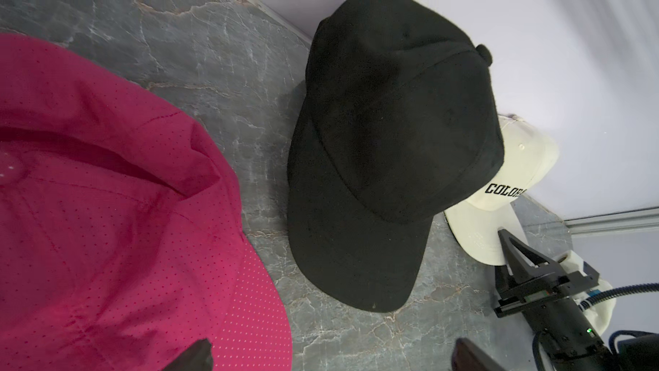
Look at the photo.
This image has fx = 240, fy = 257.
### Does the pink cap @ x=119, y=266 come after or before the image centre in a right-to-left scan?
(1) after
(2) before
1

### Gripper yanks the black cap @ x=397, y=148 sideways, camera view: which way does it go, left or right?
(1) left
(2) right
1

### To make the pink cap @ x=119, y=266's bounding box enclose the black cap @ x=397, y=148 as well, do you extend it on the left or right side?
(1) right
(2) left
1

